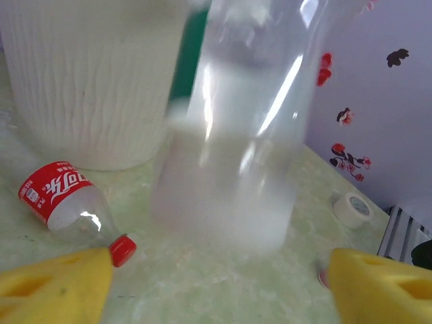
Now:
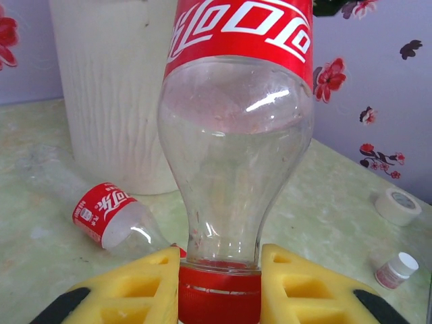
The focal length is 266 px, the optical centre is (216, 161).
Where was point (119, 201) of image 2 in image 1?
[69, 185]
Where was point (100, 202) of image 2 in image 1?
[48, 185]
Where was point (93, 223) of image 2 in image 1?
[39, 206]
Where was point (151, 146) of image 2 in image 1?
[114, 127]
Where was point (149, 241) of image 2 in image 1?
[98, 229]
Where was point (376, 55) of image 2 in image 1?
[363, 57]
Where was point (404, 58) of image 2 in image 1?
[389, 65]
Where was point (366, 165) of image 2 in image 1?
[335, 164]
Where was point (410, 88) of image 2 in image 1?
[389, 97]
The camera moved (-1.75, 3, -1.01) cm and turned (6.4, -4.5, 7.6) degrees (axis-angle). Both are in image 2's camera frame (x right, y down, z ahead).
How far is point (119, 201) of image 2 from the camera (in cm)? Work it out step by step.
Same point in image 1: (69, 185)
Lens distortion: small
Corrected for the turn = (69, 185) rotated by (-6.4, 4.5, -7.6) degrees = (99, 231)
Shift in y = 231 - 201 = 30 px
Pixels from centre = 231 - 161 = 70 px
Depth = (focal length × move down - pixels from centre × move ahead) / shift = (266 × 3 - 70 × (-1.01)) / 30 = (798 - (-70.7)) / 30 = 868.7 / 30 = 29.0 cm
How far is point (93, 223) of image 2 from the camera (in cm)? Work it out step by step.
Same point in image 1: (39, 206)
Lens distortion: small
Corrected for the turn = (39, 206) rotated by (-6.4, 4.5, -7.6) degrees = (72, 256)
Shift in y = 256 - 223 = 33 px
Pixels from centre = 256 - 161 = 95 px
Depth = (focal length × move down - pixels from centre × move ahead) / shift = (266 × 3 - 95 × (-1.01)) / 33 = (798 - (-95.95)) / 33 = 893.95 / 33 = 27.1 cm
